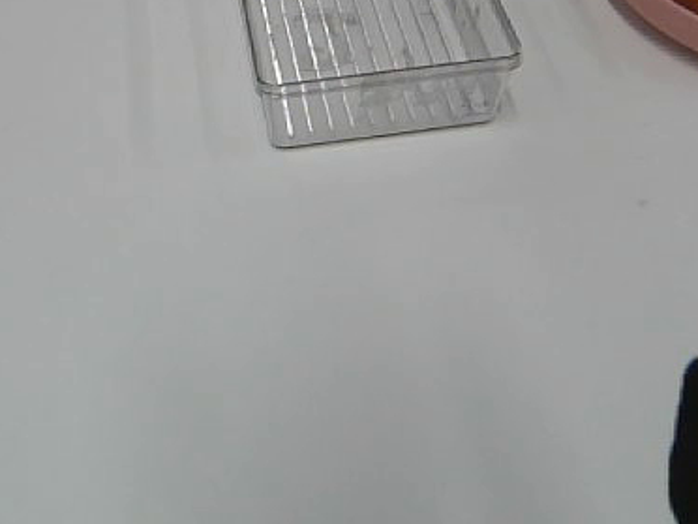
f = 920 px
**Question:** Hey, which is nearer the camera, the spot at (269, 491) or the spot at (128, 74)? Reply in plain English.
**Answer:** I'd say the spot at (269, 491).

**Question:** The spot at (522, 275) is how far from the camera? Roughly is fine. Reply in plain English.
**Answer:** Around 43 centimetres.

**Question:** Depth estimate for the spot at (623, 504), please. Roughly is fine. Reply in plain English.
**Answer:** It's 37 centimetres away.

